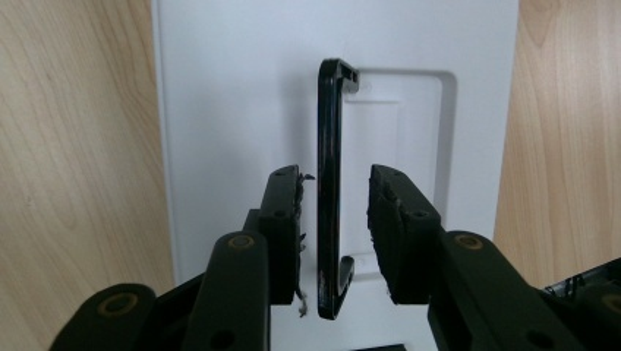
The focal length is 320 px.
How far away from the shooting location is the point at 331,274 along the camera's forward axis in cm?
10.2

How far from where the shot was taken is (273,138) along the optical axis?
0.487 ft

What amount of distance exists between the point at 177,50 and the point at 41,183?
0.334 feet

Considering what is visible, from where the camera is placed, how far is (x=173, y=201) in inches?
5.81

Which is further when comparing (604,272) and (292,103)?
(604,272)

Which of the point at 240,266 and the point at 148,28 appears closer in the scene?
the point at 240,266

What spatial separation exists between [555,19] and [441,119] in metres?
0.108

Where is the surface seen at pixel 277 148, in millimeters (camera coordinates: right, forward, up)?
(-15, 150, 13)

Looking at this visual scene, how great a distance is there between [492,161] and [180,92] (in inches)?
6.34

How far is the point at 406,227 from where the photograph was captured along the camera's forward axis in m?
0.076

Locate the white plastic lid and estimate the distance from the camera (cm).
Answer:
(235, 110), 14.3 cm

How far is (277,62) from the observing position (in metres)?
0.142

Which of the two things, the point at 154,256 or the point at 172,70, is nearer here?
the point at 172,70

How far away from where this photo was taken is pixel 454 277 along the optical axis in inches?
2.51

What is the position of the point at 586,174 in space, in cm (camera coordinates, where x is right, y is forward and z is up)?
(19.1, 21.8, 0.0)

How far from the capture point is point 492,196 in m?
0.176

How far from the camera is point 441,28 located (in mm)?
152

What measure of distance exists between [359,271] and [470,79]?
0.377 feet
